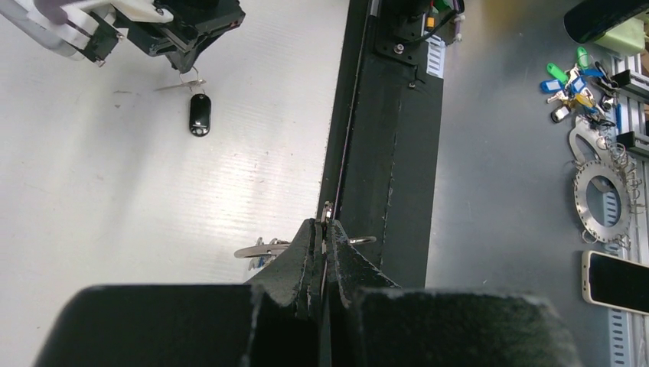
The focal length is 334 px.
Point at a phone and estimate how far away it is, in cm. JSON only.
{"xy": [616, 282], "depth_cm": 50.5}
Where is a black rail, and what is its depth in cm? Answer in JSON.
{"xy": [390, 153], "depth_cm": 43.8}
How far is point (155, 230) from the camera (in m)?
0.335
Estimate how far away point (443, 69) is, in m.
0.494
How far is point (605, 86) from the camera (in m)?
0.596
